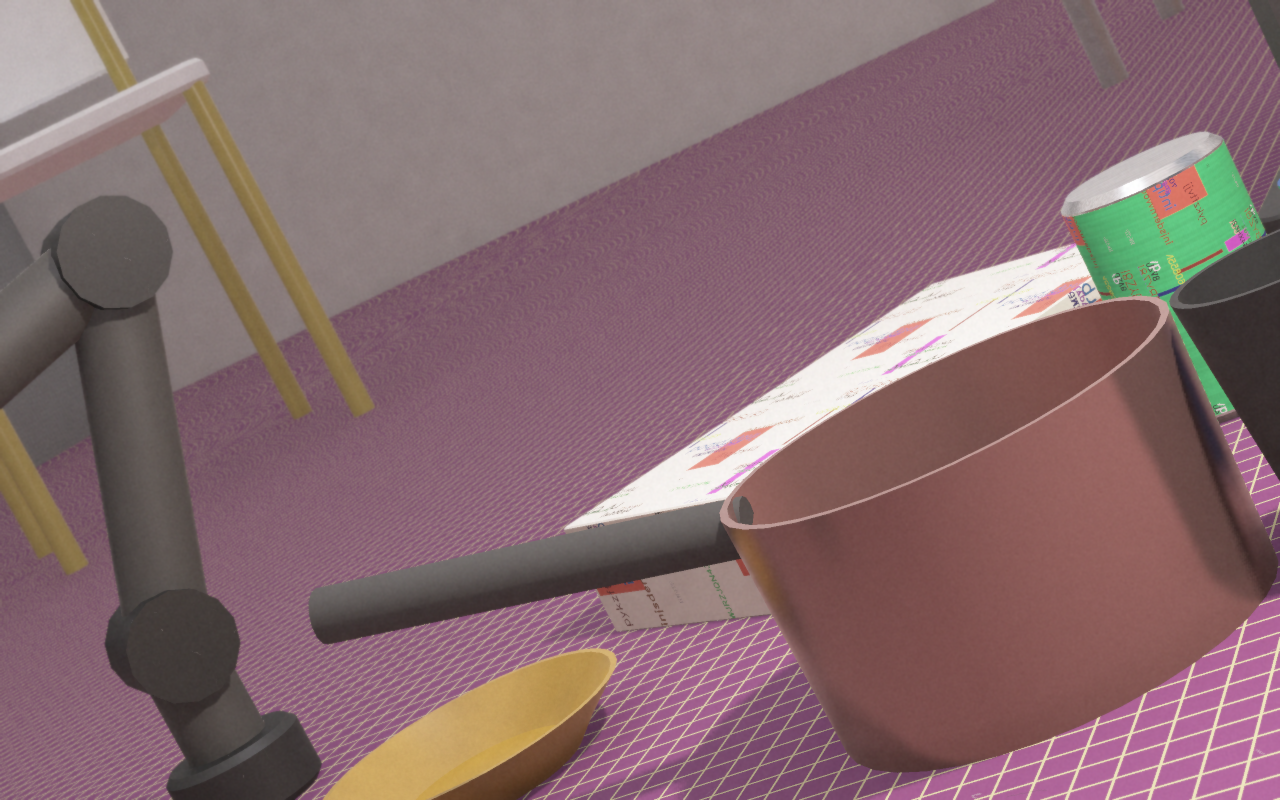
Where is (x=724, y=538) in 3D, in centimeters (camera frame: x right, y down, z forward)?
(3.0, 4.9, 81.6)

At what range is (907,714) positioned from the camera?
749mm

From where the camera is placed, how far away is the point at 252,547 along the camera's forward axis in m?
2.082

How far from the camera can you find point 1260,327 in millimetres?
714

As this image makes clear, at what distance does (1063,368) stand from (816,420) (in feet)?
0.755

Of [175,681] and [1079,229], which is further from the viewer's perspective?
[175,681]

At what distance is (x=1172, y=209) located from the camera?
947 mm

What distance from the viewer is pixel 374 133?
4.861 metres

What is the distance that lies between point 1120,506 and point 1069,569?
26mm

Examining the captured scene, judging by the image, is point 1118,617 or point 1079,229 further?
point 1079,229

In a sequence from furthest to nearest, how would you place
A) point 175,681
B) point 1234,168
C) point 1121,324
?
point 175,681
point 1234,168
point 1121,324

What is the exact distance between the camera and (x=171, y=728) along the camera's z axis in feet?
3.718

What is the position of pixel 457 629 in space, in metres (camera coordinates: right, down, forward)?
(-0.105, 0.132, 1.321)

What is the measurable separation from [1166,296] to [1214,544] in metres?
0.236

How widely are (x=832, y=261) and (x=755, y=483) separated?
1193 millimetres

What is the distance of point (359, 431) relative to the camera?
2569mm

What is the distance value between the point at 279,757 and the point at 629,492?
21.5 centimetres

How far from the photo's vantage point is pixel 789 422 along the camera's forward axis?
110.0cm

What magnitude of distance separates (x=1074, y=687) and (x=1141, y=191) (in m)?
0.292

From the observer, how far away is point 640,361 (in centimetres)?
200.7

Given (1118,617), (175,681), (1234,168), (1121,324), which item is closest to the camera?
(1118,617)

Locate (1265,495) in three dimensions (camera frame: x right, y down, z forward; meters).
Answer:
(0.233, 0.036, 0.854)
